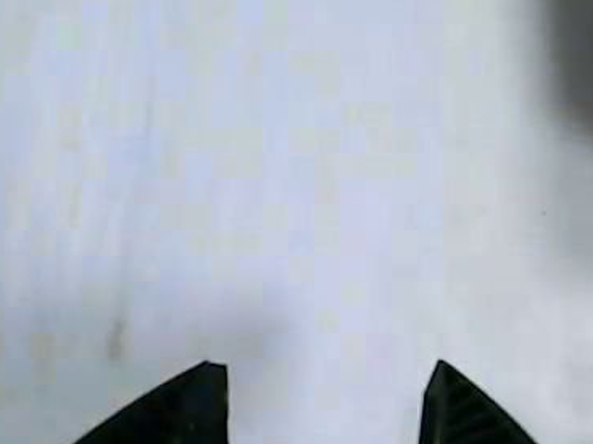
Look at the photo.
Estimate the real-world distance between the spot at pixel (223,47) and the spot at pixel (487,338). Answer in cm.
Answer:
10.3 centimeters or so.
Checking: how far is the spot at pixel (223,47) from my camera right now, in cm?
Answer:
Roughly 20.1 centimeters.
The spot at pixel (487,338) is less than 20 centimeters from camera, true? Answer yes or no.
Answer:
yes
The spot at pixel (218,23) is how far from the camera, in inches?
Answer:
8.0 inches from the camera.
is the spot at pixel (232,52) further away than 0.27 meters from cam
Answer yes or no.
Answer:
no
